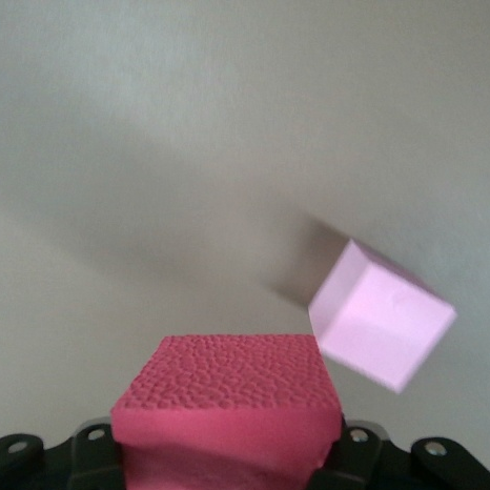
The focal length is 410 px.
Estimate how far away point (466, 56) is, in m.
0.26
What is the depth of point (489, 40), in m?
0.26
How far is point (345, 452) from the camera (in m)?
0.11
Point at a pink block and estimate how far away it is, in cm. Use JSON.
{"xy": [378, 321], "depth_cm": 24.2}
